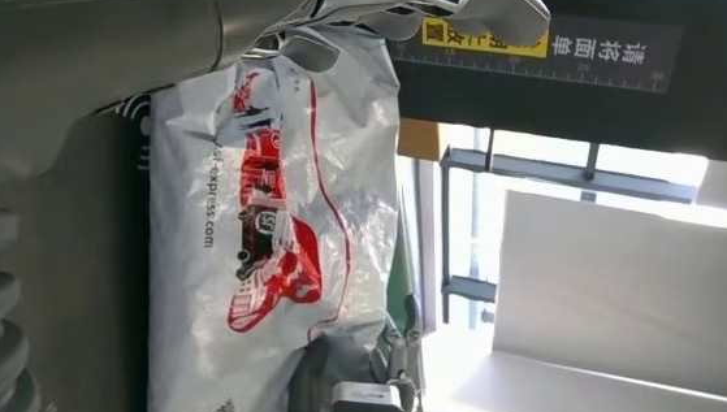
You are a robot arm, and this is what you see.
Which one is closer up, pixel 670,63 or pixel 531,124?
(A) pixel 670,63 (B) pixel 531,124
(A)
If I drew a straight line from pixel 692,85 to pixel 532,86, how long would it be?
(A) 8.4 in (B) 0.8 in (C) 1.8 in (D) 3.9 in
(D)
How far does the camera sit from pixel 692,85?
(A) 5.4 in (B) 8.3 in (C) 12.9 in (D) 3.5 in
(C)
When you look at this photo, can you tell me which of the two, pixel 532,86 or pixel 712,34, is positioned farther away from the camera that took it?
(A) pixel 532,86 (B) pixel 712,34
(A)
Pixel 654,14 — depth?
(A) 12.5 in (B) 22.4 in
(A)
